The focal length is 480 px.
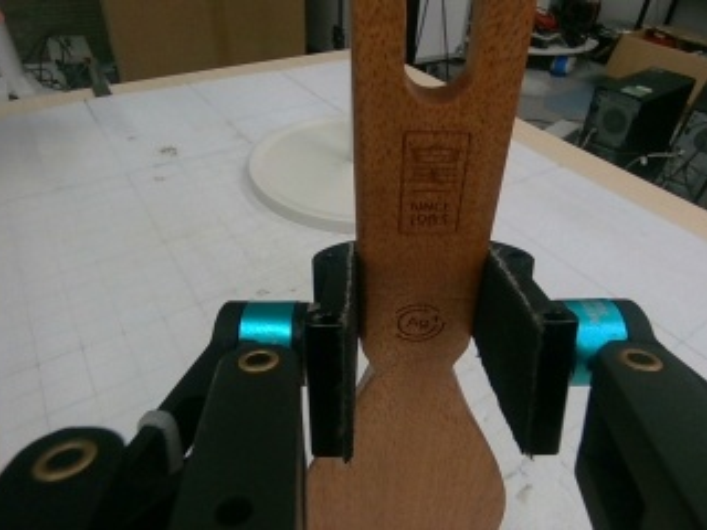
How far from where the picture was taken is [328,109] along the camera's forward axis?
1.903ft

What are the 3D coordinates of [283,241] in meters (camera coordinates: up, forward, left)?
(0.018, 0.373, 0.053)

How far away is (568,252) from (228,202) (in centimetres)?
28.2

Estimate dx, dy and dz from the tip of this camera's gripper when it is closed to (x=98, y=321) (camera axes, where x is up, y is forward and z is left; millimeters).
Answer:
(-29, 194, 173)

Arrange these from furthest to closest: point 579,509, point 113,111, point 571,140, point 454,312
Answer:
point 571,140 > point 113,111 > point 579,509 > point 454,312

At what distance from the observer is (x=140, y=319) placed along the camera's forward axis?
1.011 ft

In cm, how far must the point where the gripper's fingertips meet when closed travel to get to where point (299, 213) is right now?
28.5

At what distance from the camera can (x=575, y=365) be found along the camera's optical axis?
74mm

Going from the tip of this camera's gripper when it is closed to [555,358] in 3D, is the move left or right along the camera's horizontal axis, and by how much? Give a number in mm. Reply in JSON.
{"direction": "right", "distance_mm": 18}

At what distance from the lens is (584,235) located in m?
0.391

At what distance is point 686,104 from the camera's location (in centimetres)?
167.7

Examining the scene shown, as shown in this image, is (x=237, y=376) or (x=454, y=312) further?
(x=454, y=312)

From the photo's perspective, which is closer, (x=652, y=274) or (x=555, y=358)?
(x=555, y=358)

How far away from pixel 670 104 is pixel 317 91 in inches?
59.92

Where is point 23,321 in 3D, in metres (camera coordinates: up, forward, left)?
(-0.035, 0.305, 0.206)

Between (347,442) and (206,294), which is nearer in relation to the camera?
(347,442)

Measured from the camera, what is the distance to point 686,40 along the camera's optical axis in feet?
7.629

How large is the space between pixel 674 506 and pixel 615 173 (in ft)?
1.667

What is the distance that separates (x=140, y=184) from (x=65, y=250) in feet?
0.323

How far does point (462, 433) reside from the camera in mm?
106

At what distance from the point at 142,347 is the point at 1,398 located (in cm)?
7.3

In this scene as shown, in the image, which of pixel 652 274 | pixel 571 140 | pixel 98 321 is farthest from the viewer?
pixel 571 140

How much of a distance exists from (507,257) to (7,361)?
0.303m

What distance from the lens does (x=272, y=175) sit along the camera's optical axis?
1.408 ft

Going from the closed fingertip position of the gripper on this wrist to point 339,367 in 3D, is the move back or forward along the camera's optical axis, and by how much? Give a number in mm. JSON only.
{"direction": "back", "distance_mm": 38}

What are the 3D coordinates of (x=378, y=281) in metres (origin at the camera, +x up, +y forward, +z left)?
(-0.003, 0.093, -0.005)

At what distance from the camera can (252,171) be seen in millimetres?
435
